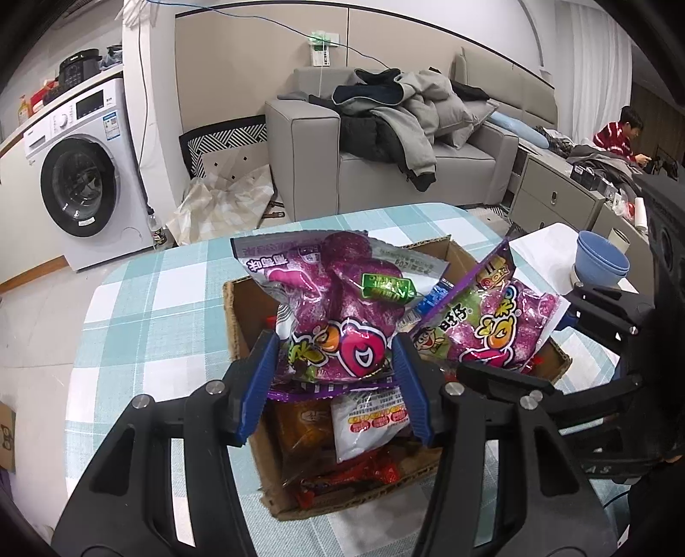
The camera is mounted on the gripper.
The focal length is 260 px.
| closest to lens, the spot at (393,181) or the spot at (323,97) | The spot at (393,181) |
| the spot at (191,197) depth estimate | 1122 mm |
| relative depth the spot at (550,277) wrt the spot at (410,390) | 392 mm |
